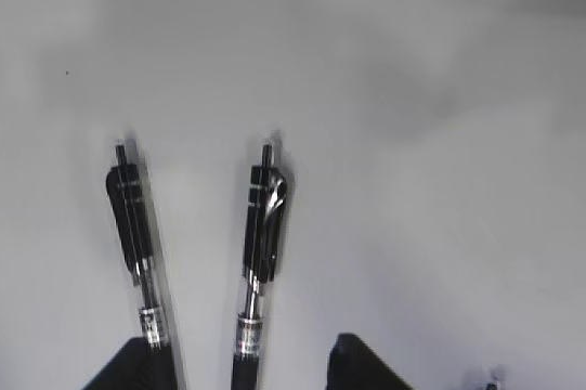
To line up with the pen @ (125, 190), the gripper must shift left.
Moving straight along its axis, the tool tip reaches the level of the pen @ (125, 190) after 12.7 cm.
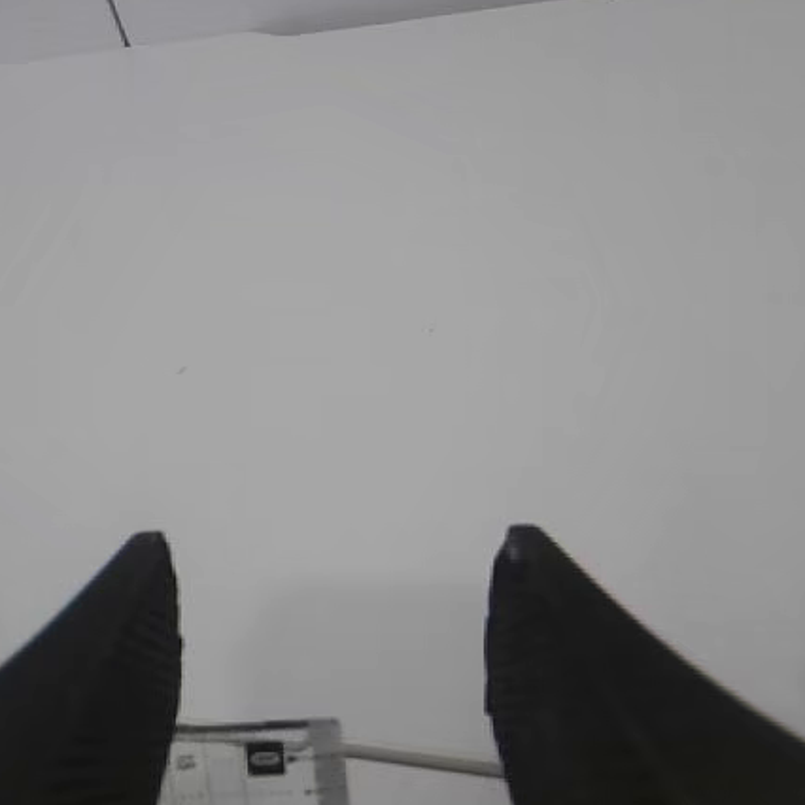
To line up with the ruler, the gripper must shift left.
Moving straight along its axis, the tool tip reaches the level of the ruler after 9.4 cm.
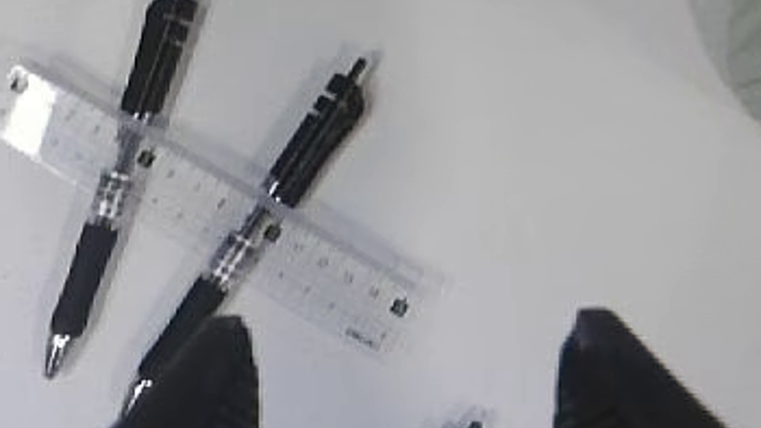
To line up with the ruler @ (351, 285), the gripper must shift left.
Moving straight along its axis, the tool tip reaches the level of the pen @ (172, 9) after 25.4 cm.
